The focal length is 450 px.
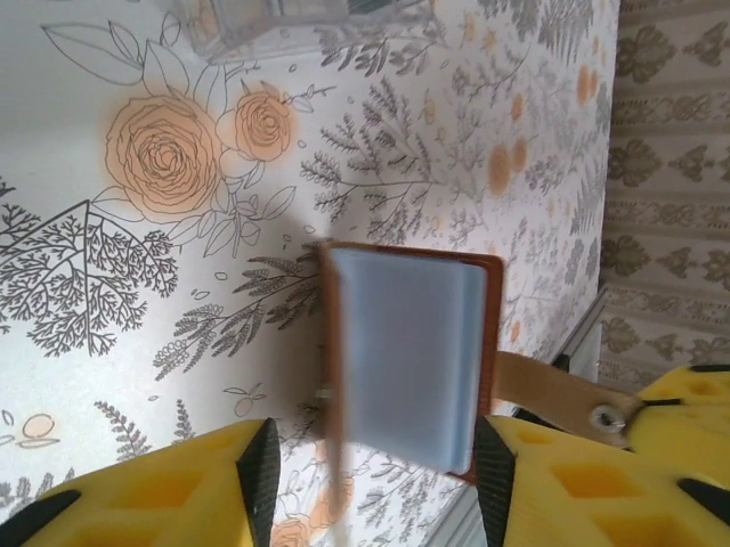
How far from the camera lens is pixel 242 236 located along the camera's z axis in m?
0.174

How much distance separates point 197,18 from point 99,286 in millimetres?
94

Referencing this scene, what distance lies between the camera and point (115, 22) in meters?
0.129

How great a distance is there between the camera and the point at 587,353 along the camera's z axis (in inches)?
26.84

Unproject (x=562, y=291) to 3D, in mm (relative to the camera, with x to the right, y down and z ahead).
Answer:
(233, 20, 531)

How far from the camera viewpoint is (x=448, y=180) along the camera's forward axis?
0.289 metres

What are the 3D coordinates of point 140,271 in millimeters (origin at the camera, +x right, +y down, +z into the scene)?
(-75, -1, 146)

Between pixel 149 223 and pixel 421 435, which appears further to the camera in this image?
pixel 421 435

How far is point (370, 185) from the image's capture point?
228 millimetres

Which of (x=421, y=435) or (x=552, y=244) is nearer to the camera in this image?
(x=421, y=435)

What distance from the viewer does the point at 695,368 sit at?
0.168m

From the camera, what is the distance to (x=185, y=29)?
0.475ft

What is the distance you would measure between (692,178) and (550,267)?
293mm

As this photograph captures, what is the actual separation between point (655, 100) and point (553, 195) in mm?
284

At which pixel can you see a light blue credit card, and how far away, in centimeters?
(405, 353), 18.8 centimeters

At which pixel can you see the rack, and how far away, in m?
[285,23], 0.174 m

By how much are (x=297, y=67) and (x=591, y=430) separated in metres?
0.180

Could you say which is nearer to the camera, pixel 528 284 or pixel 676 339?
pixel 528 284

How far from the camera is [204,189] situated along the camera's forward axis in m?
0.159
